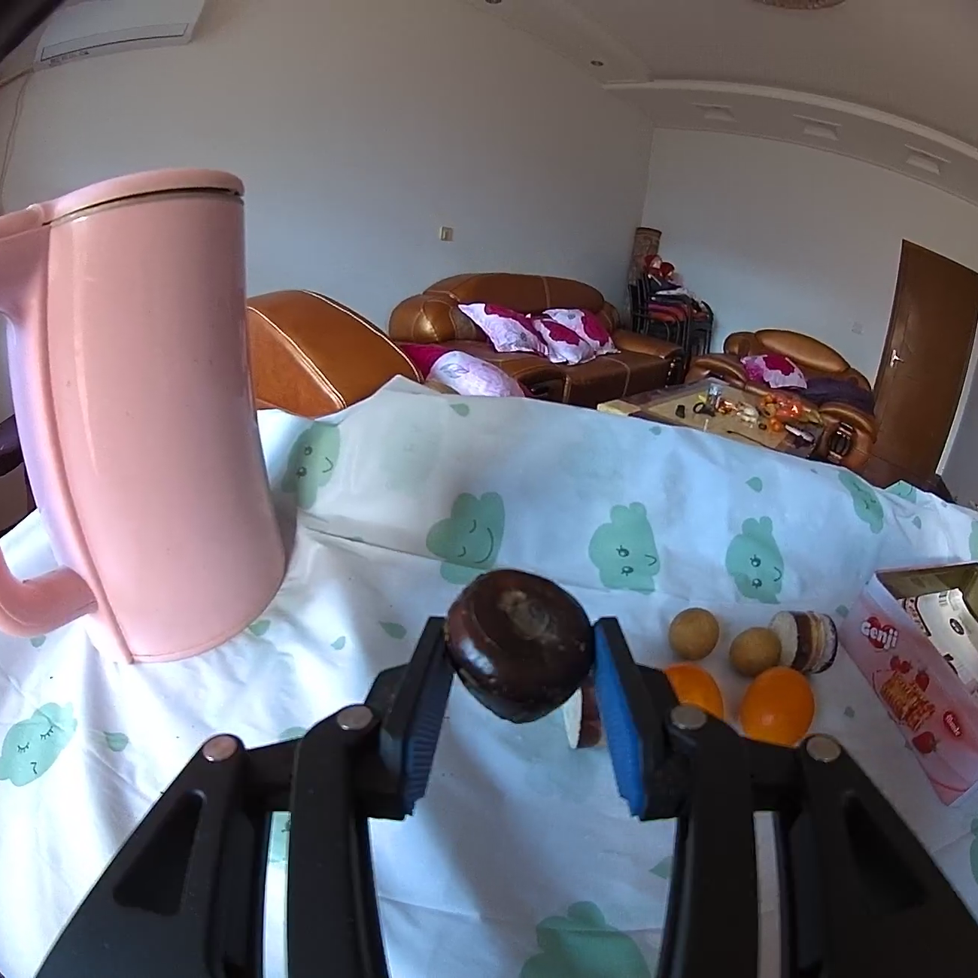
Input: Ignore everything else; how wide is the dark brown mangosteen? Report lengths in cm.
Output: 3.6
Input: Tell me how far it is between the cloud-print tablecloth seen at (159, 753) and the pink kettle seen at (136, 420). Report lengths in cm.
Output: 13.4
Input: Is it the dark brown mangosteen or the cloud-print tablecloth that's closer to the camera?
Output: dark brown mangosteen
